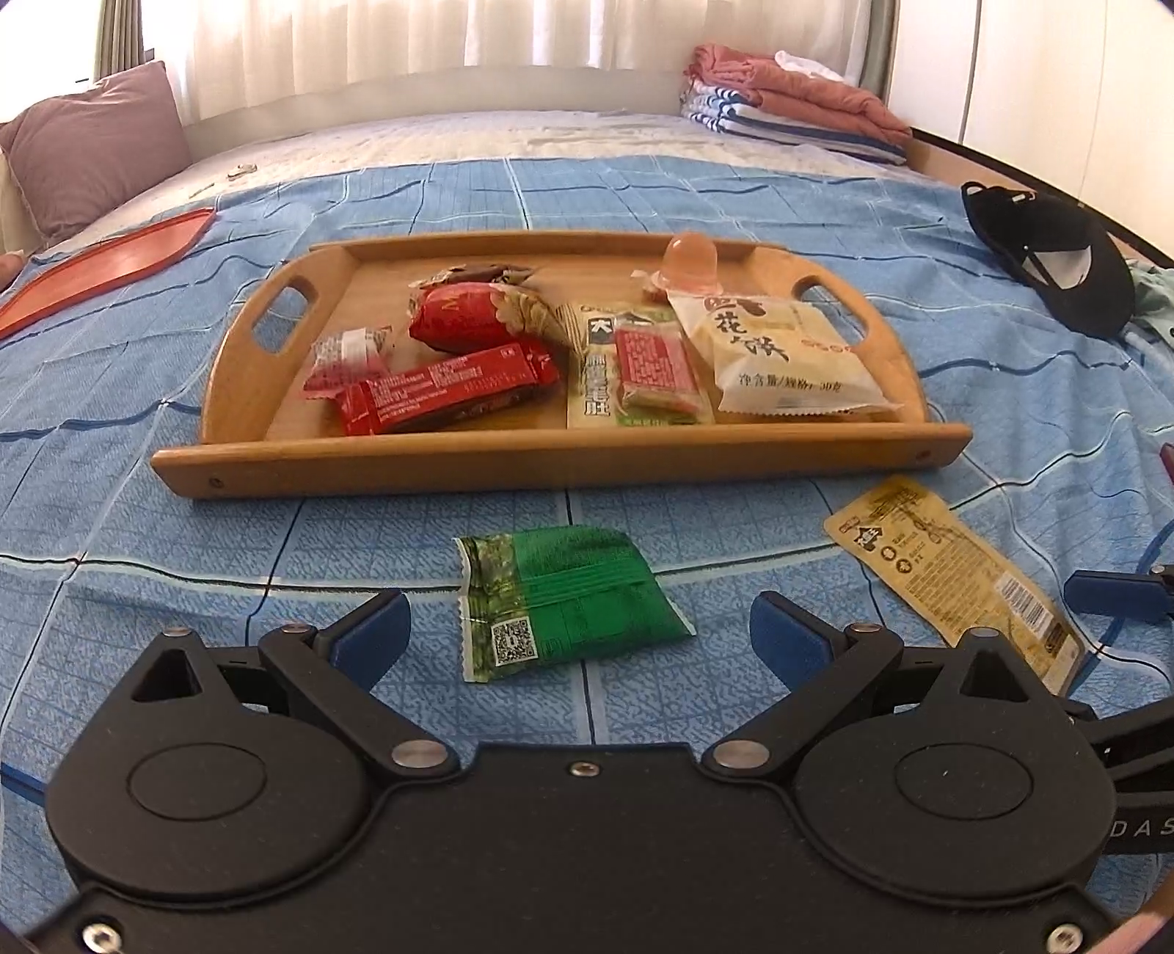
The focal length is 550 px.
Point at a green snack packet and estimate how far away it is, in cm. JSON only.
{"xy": [552, 594], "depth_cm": 15.6}
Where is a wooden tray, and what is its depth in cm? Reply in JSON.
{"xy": [250, 395], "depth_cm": 21.7}
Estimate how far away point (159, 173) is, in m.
0.956
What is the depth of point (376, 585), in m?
0.167
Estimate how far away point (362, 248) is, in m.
0.357
